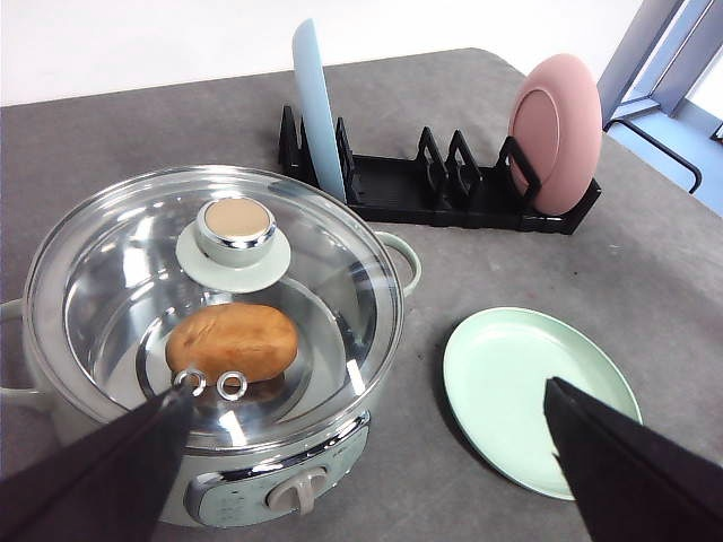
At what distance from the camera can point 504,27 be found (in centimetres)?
116.1

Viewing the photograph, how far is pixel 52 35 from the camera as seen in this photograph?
2.015 ft

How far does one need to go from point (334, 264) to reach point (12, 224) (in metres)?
0.34

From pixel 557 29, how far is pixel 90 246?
128.7 centimetres

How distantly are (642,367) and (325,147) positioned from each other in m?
0.43

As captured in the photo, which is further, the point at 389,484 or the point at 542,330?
the point at 542,330

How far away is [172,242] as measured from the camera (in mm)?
408

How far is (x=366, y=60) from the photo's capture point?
0.96 meters

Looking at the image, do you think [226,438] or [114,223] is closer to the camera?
[226,438]

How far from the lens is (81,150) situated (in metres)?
0.61

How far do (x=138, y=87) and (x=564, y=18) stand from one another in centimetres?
103.9

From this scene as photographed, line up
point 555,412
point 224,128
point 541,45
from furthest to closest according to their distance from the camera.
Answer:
point 541,45 → point 224,128 → point 555,412

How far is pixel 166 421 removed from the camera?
0.11 m

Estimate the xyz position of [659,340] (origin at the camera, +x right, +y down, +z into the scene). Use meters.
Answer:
(0.342, 0.085, 0.624)

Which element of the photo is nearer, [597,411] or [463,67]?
[597,411]

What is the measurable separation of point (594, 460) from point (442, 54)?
108.3cm

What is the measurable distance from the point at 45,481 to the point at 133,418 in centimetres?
2.4

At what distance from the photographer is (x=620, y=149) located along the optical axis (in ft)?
3.12

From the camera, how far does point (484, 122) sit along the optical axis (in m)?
0.90

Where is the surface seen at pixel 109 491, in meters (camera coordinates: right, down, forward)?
(-0.046, 0.038, 0.089)

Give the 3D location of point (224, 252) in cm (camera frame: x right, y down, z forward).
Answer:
(-9.1, -1.1, 30.6)

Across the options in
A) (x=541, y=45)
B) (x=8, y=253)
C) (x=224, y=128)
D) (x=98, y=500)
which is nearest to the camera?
(x=98, y=500)

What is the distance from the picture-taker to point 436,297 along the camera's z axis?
58.8cm
